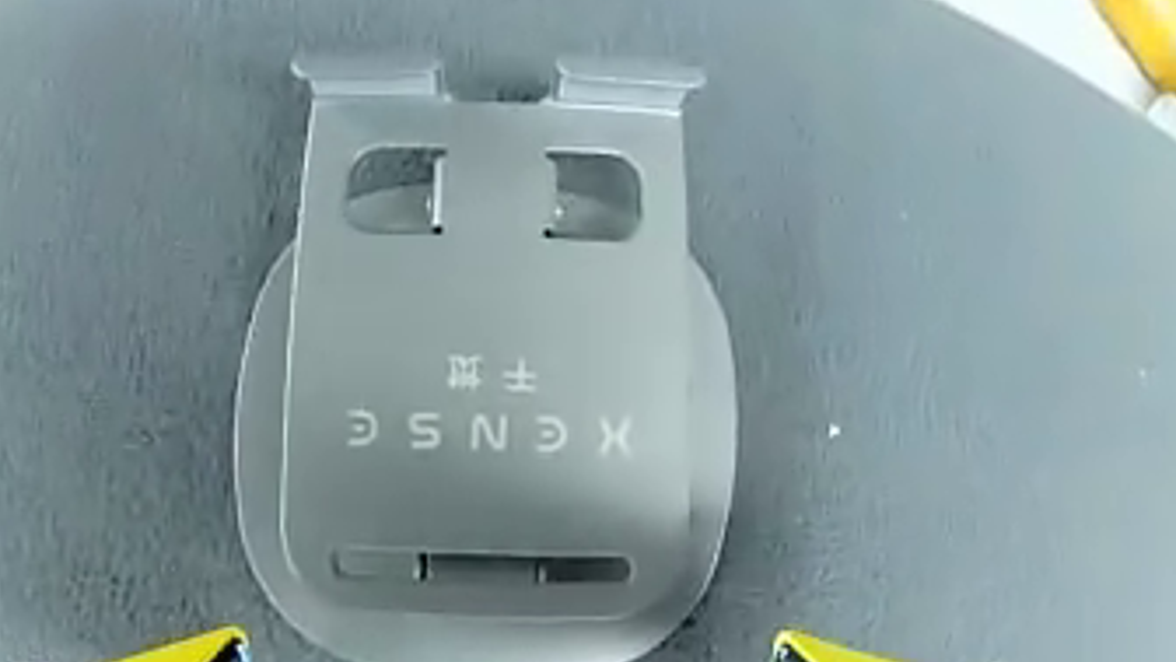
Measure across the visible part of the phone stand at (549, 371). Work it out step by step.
Actual span ≈ 8.4 cm
Endpoints: (243, 365), (733, 375)
Span in pixels = √((733 − 243)² + (375 − 365)²) = 490 px
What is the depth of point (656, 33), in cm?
12.9
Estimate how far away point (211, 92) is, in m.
0.12
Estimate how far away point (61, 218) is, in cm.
12.1
